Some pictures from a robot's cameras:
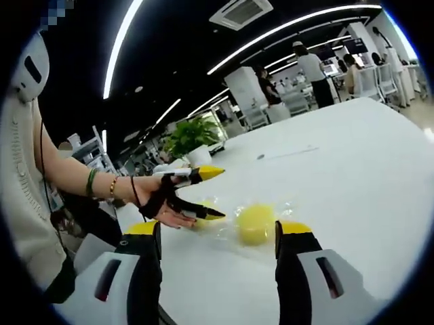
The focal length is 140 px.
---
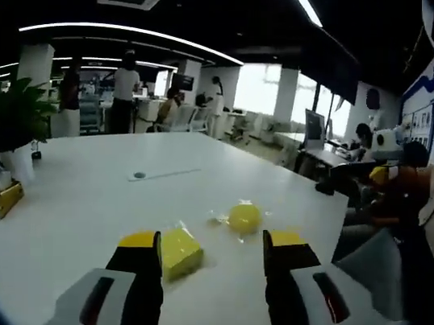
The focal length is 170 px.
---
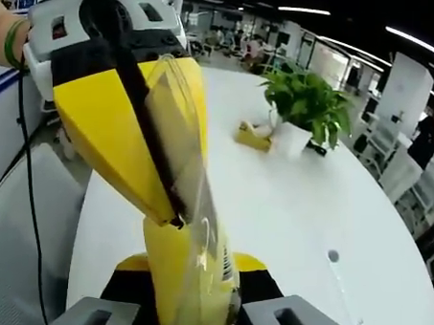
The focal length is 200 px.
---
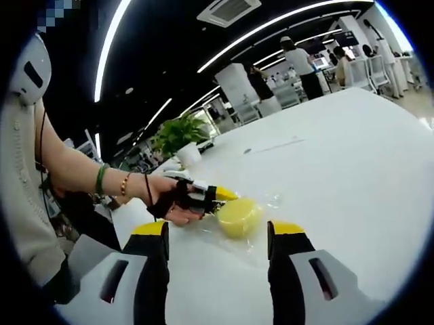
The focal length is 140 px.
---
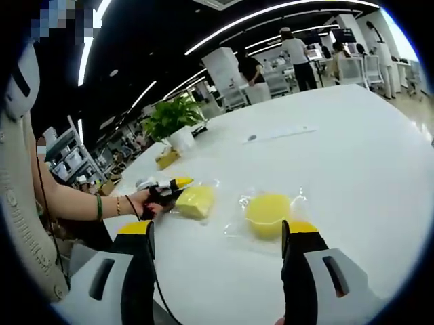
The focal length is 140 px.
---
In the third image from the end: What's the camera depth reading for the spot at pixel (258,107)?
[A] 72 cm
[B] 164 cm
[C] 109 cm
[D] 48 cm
C
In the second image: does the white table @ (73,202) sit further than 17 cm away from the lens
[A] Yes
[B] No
A
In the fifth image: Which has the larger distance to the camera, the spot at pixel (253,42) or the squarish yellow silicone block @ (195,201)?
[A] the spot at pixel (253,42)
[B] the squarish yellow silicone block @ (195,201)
A
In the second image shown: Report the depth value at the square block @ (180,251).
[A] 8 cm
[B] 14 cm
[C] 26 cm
C
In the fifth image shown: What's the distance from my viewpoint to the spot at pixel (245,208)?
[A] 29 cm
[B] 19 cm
A
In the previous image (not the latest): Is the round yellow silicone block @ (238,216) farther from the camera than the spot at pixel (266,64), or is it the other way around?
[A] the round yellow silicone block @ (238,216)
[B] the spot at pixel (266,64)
B
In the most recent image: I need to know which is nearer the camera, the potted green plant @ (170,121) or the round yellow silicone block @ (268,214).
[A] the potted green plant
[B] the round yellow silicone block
B
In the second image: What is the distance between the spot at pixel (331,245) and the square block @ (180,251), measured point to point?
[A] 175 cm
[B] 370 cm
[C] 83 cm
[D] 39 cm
D
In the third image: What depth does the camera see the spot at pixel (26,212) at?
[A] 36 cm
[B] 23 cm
B
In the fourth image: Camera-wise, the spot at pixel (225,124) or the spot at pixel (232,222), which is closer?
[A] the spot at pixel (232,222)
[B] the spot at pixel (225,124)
A
